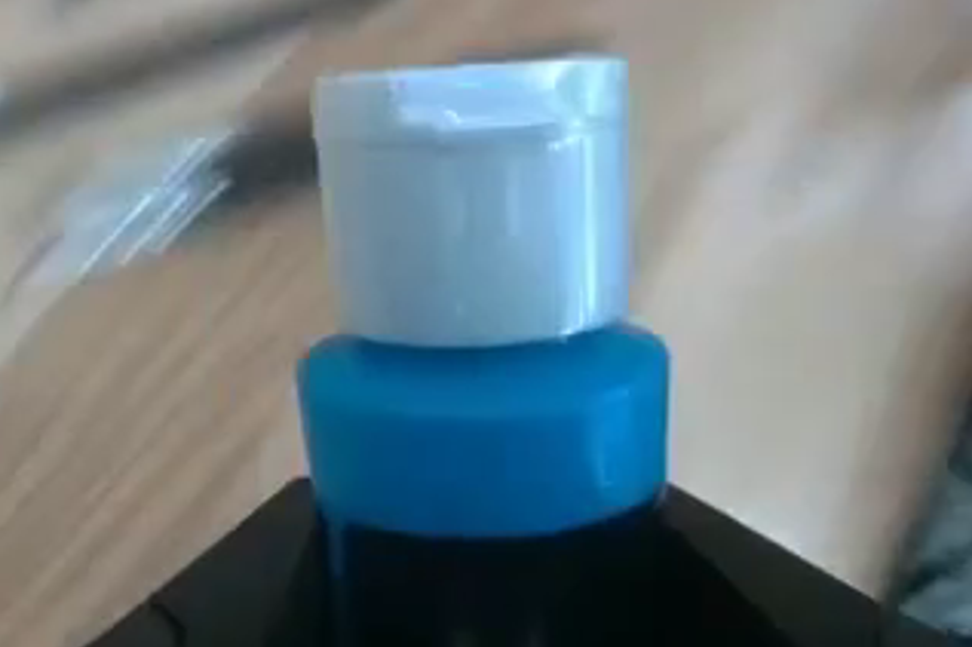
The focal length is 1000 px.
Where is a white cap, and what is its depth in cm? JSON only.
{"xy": [473, 151], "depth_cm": 7.6}
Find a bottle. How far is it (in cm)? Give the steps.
Pixel: (486, 387)
Endpoints: (314, 476), (663, 476)
Size in the image = 663 - 314 = 349 px
Physical size: about 3.0 cm
Distance from the camera = focal length * physical size / size in the image = 1000 * 3.0 / 349 = 8.6 cm
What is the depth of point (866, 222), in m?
0.318
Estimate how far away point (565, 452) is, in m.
0.079
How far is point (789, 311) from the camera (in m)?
0.294
